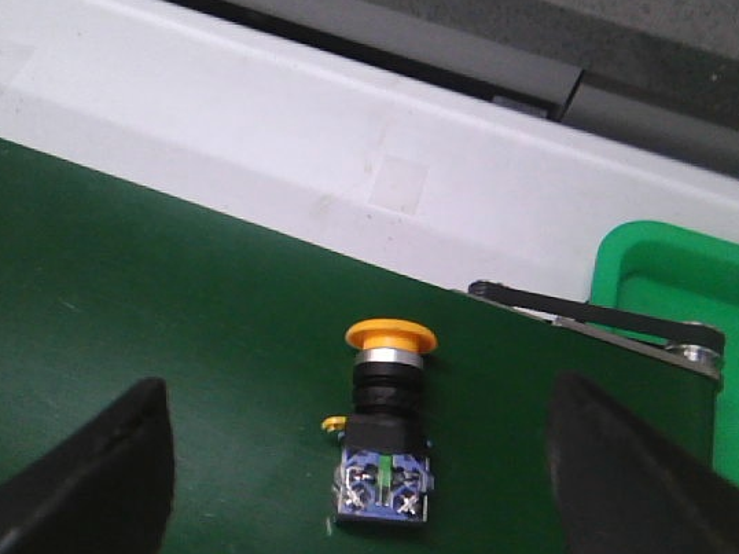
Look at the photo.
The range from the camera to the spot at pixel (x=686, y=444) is 296 mm.
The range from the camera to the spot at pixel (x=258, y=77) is 453 mm.
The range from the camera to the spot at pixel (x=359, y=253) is 398 mm.
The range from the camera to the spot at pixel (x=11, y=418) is 275 mm.
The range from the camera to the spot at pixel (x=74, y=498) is 80 mm.
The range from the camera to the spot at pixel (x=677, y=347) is 317 mm.
